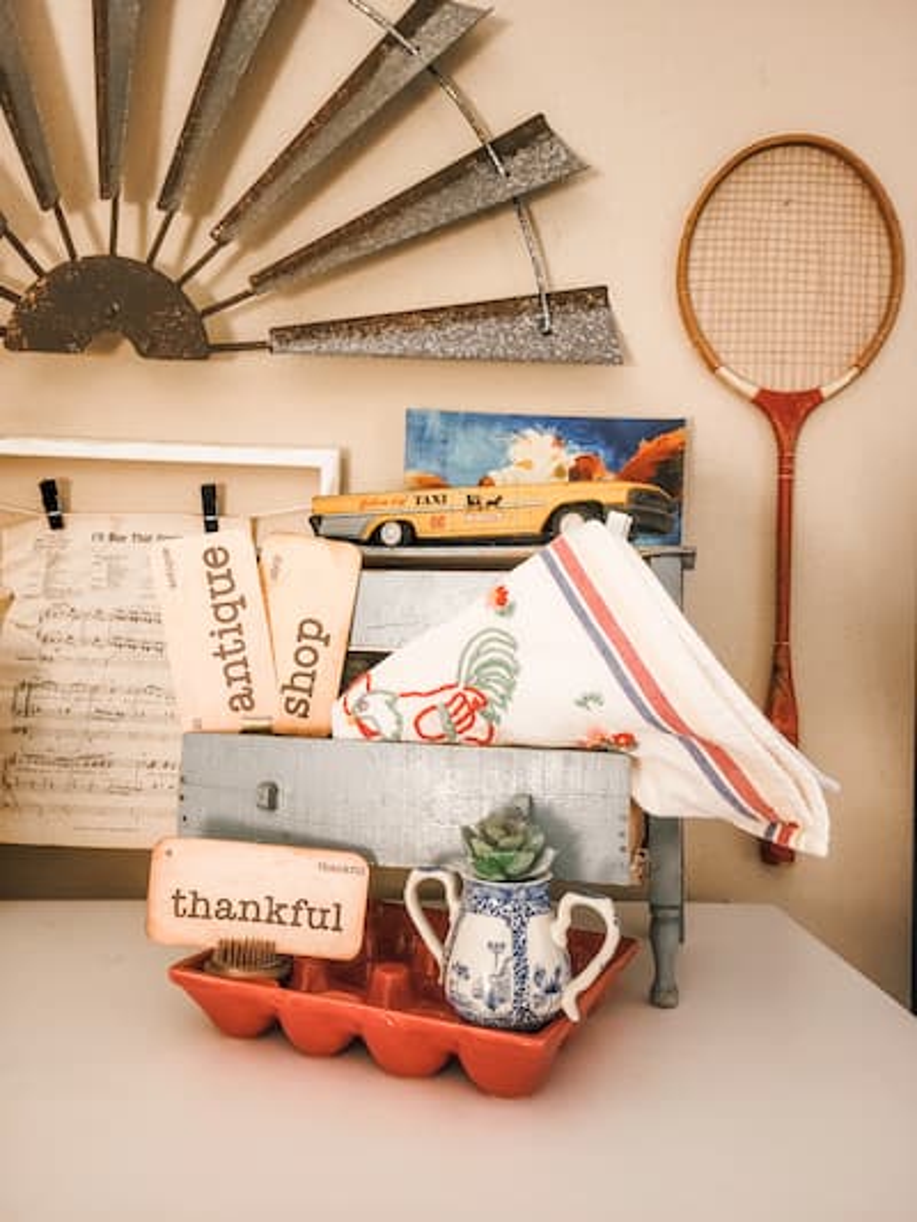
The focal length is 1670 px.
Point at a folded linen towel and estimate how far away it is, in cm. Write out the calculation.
Position in the image: (594, 688)
Opposite edges: (425, 633), (833, 785)
Span in the image = sqrt((833 - 425)^2 + (785 - 633)^2) = 435 px
Physical span: about 29.5 cm
Distance from the camera = focal length * physical span / span in the image = 1670 * 29.5 / 435 = 113.3 cm
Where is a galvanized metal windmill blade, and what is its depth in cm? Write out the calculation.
Position in the image: (432, 207)
Opposite edges: (202, 312), (560, 143)
Span in the image = sqrt((560 - 202)^2 + (312 - 143)^2) = 396 px
Physical span: about 34.7 cm
Distance from the camera = focal length * physical span / span in the image = 1670 * 34.7 / 396 = 146.3 cm
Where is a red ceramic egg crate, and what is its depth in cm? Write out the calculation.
Position in the image: (395, 1009)
Opposite edges: (170, 977), (583, 1023)
Span in the image = sqrt((583 - 170)^2 + (1023 - 977)^2) = 416 px
Physical span: about 27.5 cm
Distance from the camera = focal length * physical span / span in the image = 1670 * 27.5 / 416 = 110.4 cm
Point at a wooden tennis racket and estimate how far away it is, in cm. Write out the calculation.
Position in the image: (789, 312)
Opposite edges: (776, 856), (796, 134)
Span in the image = sqrt((796 - 776)^2 + (856 - 134)^2) = 722 px
Physical span: about 65.3 cm
Distance from the camera = focal length * physical span / span in the image = 1670 * 65.3 / 722 = 151.0 cm
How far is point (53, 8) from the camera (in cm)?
147.2
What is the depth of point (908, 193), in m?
1.52
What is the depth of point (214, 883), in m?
1.14
